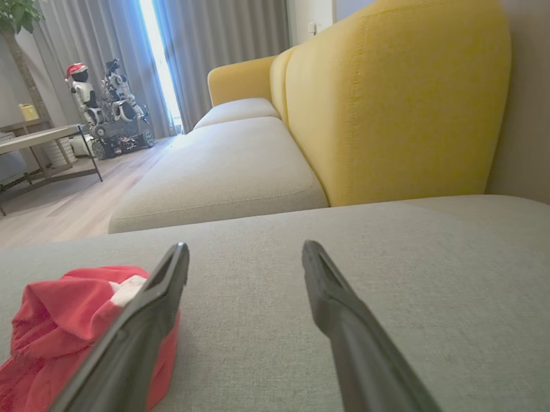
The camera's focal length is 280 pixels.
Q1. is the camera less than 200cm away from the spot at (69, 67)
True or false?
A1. false

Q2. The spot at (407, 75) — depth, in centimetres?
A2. 53.0cm

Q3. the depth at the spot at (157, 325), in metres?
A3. 0.072m

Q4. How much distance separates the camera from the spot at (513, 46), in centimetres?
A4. 53.9cm

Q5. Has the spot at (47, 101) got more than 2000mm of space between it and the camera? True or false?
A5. true

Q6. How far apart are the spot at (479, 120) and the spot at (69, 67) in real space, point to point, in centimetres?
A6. 426.1cm

